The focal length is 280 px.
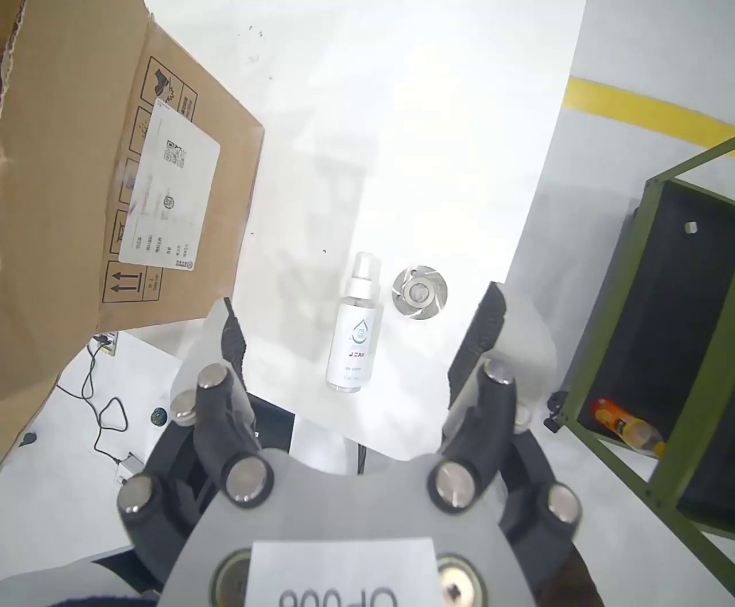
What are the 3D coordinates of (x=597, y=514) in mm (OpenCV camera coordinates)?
(762, 684, 776)

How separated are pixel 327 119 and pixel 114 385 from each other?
59.19 inches

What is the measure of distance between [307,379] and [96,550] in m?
1.936

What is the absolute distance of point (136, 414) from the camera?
1.168 m

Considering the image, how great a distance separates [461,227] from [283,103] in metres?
0.257

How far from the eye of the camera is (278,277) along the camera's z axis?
334 millimetres

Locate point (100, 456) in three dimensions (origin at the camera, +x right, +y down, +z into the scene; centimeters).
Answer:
(-118.8, 74.9, 121.5)

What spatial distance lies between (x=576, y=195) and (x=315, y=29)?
845 mm

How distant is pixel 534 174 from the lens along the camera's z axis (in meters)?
0.260

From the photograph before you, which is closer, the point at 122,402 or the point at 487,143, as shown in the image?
the point at 487,143

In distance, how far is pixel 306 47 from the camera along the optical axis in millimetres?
312

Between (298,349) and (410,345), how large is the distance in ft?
0.434

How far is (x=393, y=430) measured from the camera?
301 mm

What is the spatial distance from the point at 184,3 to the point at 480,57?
0.428 metres

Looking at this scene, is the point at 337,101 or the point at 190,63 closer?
the point at 190,63

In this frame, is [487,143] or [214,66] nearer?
[487,143]

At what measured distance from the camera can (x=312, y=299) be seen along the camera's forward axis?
0.323 meters

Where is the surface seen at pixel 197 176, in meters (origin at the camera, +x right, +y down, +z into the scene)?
(-0.146, -0.111, 0.251)

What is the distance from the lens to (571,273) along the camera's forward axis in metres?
0.784

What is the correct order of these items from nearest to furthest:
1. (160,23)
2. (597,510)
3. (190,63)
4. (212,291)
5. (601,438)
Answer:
(190,63) → (212,291) → (160,23) → (601,438) → (597,510)

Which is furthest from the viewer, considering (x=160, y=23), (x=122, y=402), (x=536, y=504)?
(x=122, y=402)

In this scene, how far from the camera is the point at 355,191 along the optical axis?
0.306 metres

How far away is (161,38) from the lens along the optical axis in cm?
17.6
